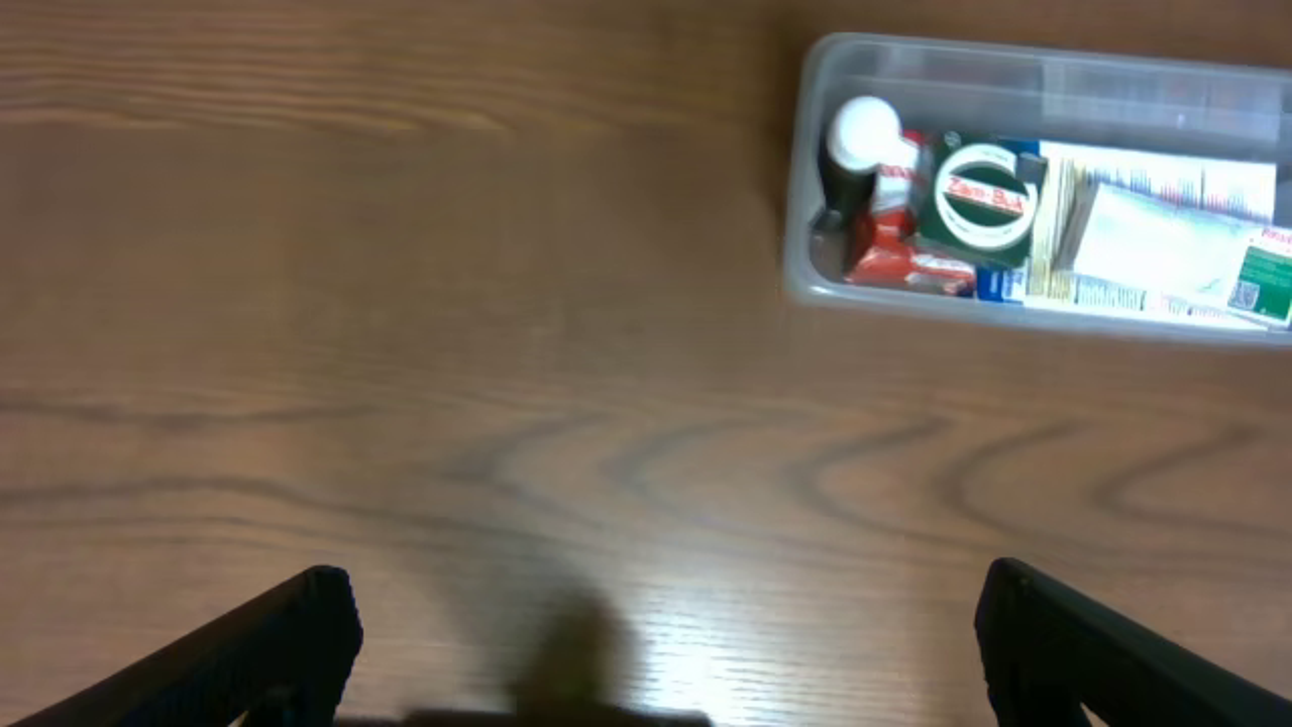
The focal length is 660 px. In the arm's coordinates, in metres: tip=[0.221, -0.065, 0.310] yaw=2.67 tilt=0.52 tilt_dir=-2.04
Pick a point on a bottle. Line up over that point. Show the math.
Bottle: pixel (863, 132)
Spot straight below the gripper: (652, 448)
Gap right in the picture ≈ 0.097 m
Gap up in the picture ≈ 0.155 m
Picture right, in the arm's axes = (cos(yaw), sin(yaw)) = (cos(2.67), sin(2.67)) = (-0.891, 0.454)
Picture up, in the arm's axes = (-sin(yaw), cos(yaw)) = (-0.454, -0.891)
Move = gap right × picture right + gap up × picture up = 0.097 × (-0.891, 0.454) + 0.155 × (-0.454, -0.891) = (-0.157, -0.094) m
Target = tip + move = (0.221, -0.065) + (-0.157, -0.094) = (0.064, -0.159) m
Distance to move = √((-0.157)² + (-0.094)²) = 0.183 m
Lined up before moving (within 0.02 m)? 0.183 ≥ 0.02, so no
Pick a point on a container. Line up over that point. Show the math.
Container: pixel (1200, 110)
Spot straight below the gripper: (652, 448)
Gap right in the picture ≈ 0.290 m
Gap up in the picture ≈ 0.186 m
Picture right, in the arm's axes = (cos(yaw), sin(yaw)) = (cos(2.67), sin(2.67)) = (-0.891, 0.454)
Picture up, in the arm's axes = (-sin(yaw), cos(yaw)) = (-0.454, -0.891)
Move = gap right × picture right + gap up × picture up = 0.290 × (-0.891, 0.454) + 0.186 × (-0.454, -0.891) = (-0.343, -0.034) m
Target = tip + move = (0.221, -0.065) + (-0.343, -0.034) = (-0.122, -0.099) m
Distance to move = √((-0.343)² + (-0.034)²) = 0.345 m
Lined up before moving (within 0.02 m)? 0.345 ≥ 0.02, so no
